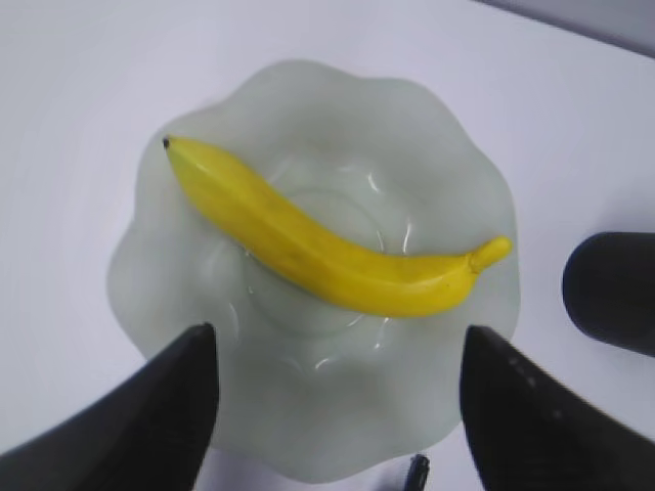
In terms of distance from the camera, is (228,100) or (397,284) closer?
(228,100)

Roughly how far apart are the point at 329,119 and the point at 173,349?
0.653 feet

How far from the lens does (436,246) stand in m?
0.312

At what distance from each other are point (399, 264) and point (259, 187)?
9.4 centimetres

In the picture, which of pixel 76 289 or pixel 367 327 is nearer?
pixel 76 289

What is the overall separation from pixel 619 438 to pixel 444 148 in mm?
222

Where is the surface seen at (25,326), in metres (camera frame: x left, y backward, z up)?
(0.170, -0.286, -0.056)

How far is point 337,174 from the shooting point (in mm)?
317

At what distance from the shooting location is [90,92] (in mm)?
288

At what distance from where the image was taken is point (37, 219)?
11.23 inches

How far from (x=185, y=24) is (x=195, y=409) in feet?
0.839

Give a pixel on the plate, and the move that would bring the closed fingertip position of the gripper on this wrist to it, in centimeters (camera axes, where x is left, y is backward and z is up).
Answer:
[430, 153], offset (-5.6, -16.9, 7.7)

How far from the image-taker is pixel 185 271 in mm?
282

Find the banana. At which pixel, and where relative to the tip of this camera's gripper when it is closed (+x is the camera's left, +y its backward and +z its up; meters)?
(318, 251), offset (0.008, -0.164, 0.021)

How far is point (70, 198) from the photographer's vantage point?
11.35 inches

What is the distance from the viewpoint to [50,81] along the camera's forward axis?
0.284 m

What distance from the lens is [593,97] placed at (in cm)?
35.8

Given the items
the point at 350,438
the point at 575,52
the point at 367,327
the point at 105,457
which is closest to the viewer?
the point at 105,457

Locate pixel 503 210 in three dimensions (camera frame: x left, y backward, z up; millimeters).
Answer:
(-102, -293, 9)
